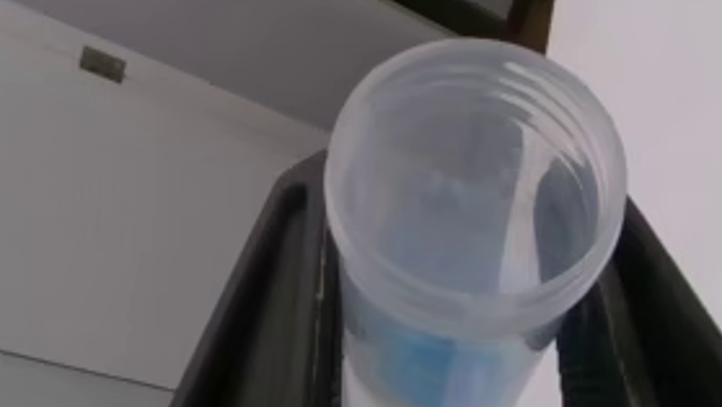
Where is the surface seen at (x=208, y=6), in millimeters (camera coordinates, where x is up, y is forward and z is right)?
(250, 1070, -194)

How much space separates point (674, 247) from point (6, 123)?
2.218ft

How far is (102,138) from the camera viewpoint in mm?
862

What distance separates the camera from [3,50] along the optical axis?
78.2 centimetres

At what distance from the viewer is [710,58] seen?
1.307 feet

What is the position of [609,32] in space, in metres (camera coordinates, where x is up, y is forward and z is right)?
(0.094, 0.463, 0.137)

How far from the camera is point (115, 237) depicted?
945 mm

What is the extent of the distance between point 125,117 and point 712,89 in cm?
61.1

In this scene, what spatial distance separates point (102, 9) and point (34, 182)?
0.884 feet

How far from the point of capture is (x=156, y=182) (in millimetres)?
908

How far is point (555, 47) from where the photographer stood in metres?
0.498

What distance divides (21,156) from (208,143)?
0.190 metres

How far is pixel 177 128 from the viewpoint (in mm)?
866

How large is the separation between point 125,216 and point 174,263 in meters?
0.089

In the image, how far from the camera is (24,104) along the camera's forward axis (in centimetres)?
82.1

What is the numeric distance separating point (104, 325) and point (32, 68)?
14.06 inches

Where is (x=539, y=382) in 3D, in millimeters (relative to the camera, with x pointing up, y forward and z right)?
(-90, 421, 90)

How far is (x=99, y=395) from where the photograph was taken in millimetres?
1054
